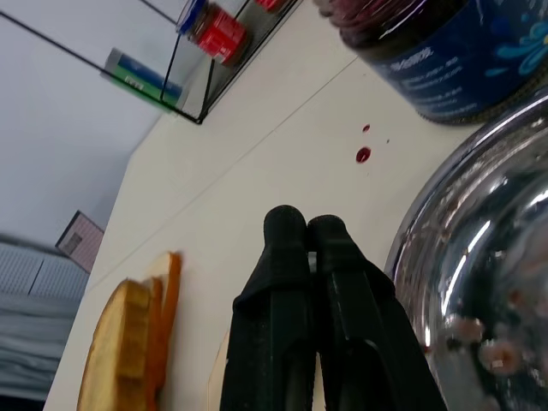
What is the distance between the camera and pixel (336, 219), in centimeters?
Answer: Approximately 9.7cm
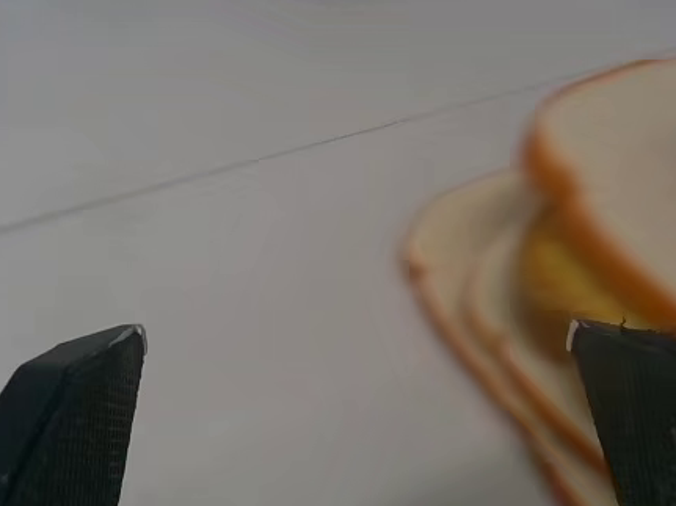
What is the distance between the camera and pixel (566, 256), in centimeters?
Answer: Approximately 16.9cm
